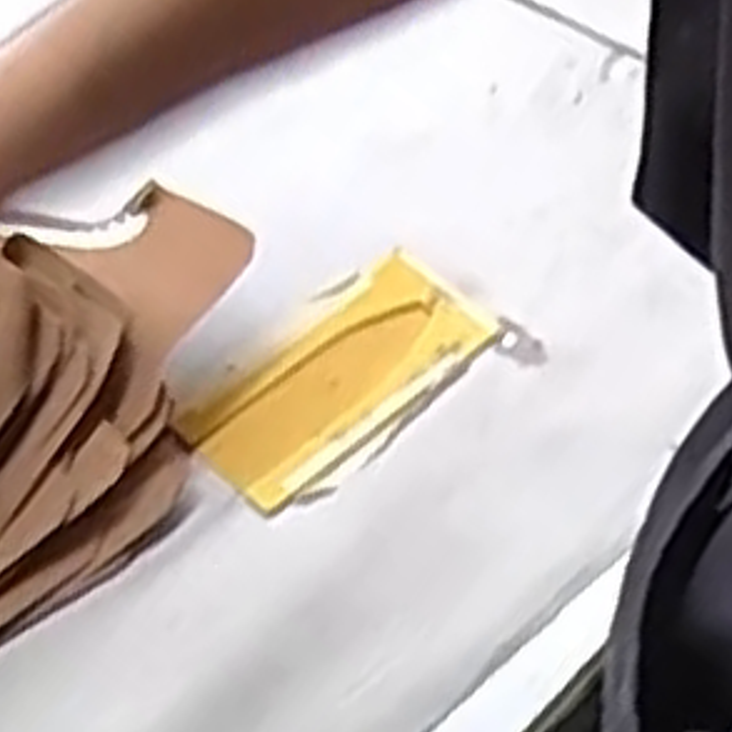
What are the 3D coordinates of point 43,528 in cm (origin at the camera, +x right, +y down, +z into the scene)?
(-13.0, 6.6, 64.9)

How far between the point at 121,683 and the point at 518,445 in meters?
0.195

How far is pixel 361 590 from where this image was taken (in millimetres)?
651

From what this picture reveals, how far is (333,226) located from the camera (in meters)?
0.767

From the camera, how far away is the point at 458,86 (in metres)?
0.827

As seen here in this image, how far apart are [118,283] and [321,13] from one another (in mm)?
266

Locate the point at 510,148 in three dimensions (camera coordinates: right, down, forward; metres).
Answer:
(0.071, -0.105, 0.804)

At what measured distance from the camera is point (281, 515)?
2.202 feet

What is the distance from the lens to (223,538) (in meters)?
0.667

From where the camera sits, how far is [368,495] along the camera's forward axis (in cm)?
67.8

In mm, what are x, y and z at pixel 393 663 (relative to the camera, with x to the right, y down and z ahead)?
(11, 117, 625)

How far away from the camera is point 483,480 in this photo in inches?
26.82

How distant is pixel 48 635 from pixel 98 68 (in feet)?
0.963

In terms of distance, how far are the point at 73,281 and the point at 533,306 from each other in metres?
0.205

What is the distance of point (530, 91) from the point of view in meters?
0.828

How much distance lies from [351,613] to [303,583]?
0.024 meters

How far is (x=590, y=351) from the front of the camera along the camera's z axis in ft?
2.350

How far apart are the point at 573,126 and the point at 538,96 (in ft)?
0.090
